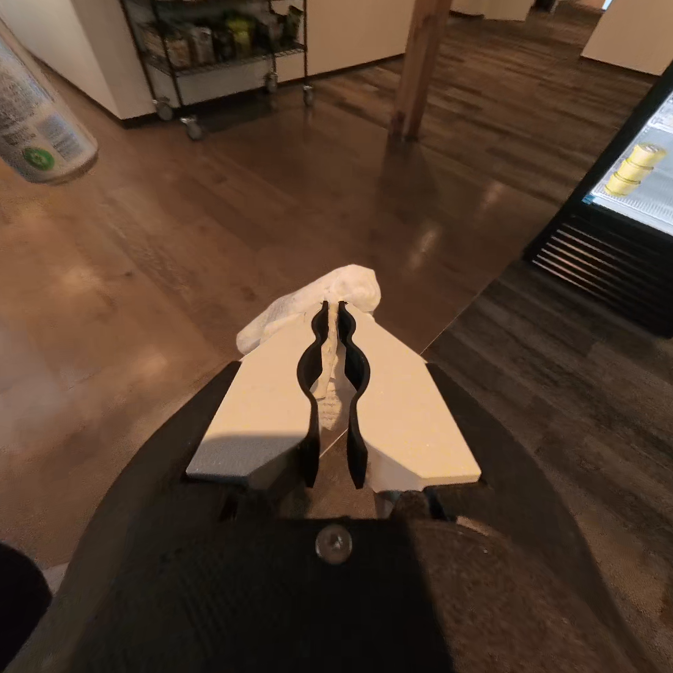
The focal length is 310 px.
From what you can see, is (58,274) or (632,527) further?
(58,274)

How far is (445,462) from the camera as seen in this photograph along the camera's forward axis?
6.7cm

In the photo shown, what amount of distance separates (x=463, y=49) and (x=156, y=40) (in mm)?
4619

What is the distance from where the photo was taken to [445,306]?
154.3 centimetres

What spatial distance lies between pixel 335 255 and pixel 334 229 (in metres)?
0.226

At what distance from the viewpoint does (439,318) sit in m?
1.497

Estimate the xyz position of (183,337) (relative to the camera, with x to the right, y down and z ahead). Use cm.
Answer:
(-66.6, 0.4, 132.4)

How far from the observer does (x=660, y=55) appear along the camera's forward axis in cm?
402.8

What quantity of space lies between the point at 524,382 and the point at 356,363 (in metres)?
1.484

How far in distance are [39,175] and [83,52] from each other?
3.034 m

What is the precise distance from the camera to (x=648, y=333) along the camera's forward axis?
154.2cm

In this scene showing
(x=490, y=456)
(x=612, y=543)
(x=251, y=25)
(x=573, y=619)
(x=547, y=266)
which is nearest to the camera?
(x=573, y=619)

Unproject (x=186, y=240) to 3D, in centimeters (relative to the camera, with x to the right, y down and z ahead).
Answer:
(-82.6, -53.1, 167.7)

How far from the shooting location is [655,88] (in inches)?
42.49

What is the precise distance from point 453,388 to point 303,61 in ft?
13.382

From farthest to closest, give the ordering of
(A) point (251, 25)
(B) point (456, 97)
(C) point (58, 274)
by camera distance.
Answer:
(B) point (456, 97) > (A) point (251, 25) > (C) point (58, 274)

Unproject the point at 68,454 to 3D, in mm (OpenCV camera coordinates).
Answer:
(-906, 398, 1032)

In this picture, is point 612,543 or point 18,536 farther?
point 612,543

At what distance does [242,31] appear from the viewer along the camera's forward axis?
2.117 m

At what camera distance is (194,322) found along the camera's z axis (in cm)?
137.4

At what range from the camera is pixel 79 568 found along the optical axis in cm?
5.0

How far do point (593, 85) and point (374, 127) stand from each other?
11.444 ft

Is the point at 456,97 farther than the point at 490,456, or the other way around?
the point at 456,97
